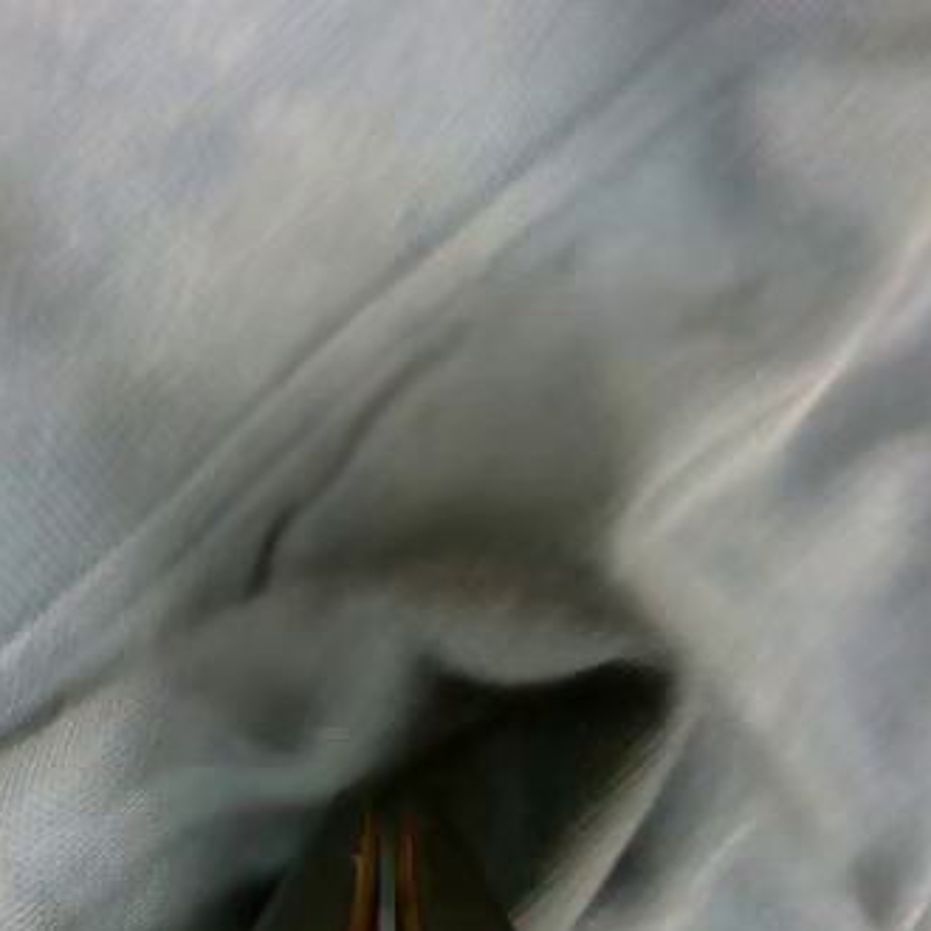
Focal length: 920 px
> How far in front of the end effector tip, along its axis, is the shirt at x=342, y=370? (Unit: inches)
Approximately 2.2 in.
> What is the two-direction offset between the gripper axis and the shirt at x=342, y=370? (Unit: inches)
0.3 in left / 1.3 in up.
